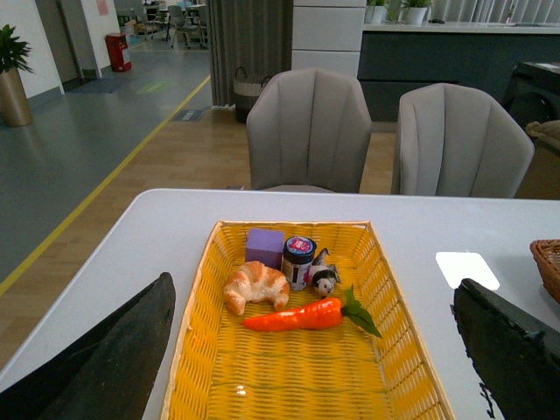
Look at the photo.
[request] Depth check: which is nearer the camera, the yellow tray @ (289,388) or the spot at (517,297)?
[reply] It looks like the yellow tray @ (289,388) is nearer.
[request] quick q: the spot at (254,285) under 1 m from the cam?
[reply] yep
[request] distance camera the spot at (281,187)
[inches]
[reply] Looks like 54.6 in.
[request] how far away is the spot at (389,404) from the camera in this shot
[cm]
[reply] Depth: 40.1 cm.
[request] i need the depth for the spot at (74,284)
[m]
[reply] Maybe 0.587 m.
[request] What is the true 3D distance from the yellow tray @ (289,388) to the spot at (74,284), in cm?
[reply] Looks like 40.8 cm.
